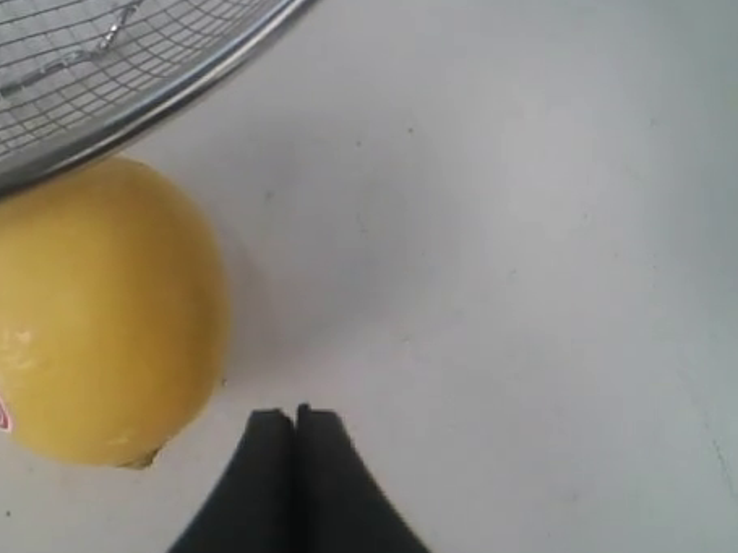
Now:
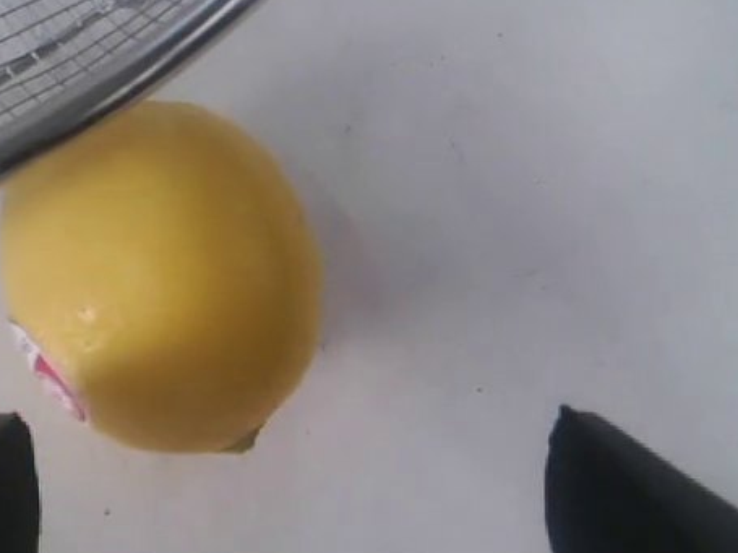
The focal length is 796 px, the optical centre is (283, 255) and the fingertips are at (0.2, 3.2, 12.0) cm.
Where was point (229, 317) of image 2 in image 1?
[147, 349]
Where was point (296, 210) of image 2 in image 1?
[216, 261]
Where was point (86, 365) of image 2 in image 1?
[16, 379]
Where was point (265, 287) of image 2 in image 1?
[181, 327]
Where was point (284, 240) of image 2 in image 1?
[203, 288]
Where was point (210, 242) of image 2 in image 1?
[140, 284]
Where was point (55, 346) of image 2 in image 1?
out of view
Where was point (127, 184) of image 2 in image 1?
[74, 228]
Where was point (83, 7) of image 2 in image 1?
[48, 56]
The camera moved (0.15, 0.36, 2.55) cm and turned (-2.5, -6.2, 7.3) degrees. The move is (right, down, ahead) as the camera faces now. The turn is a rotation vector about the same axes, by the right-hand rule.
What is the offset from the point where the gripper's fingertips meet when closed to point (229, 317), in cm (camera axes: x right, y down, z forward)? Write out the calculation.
Match in image 1: (147, 349)
Lens distortion: small
Without the rotation = (147, 349) rotated by (2.5, 6.2, -7.3) degrees = (245, 324)
Disparity in x = 245 - 229 = 16 px
Pixels from centre = 245 - 283 = -38 px
Depth = (focal length · move right - pixels from centre · move ahead) / disparity = (796 · 0.15 - (-38) · 2.55) / 16 = (119.4 - (-96.9)) / 16 = 216.3 / 16 = 13.5 cm
Right of the camera = (x - centre x) · depth / focal length = (229 - 283) · 13.5 / 796 = -0.9 cm
Down from the camera = (y - centre y) · depth / focal length = (317 - 255) · 13.5 / 796 = 1.1 cm
From the fingertips = (right, down, depth) - fingertips = (-0.9, 1.1, 13.5) - (0.2, 3.2, 12.0) = (-1.1, -2.1, 1.5) cm
If I closed now, would that point be between the fingertips? no
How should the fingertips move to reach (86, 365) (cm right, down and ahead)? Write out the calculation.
Match in image 1: (16, 379)
Lens distortion: small
Without the rotation = (16, 379) rotated by (2.5, 6.2, -7.3) degrees = (125, 367)
Disparity in x = 125 - 86 = 39 px
Pixels from centre = 125 - 283 = -158 px
Depth = (focal length · move right - pixels from centre · move ahead) / disparity = (796 · 0.15 - (-158) · 2.55) / 39 = (119.4 - (-402.9)) / 39 = 522.3 / 39 = 13.4 cm
Right of the camera = (x - centre x) · depth / focal length = (86 - 283) · 13.4 / 796 = -3.3 cm
Down from the camera = (y - centre y) · depth / focal length = (365 - 255) · 13.4 / 796 = 1.9 cm
From the fingertips = (right, down, depth) - fingertips = (-3.3, 1.9, 13.4) - (0.2, 3.2, 12.0) = (-3.5, -1.3, 1.4) cm
If I closed now, would that point be between the fingertips? no
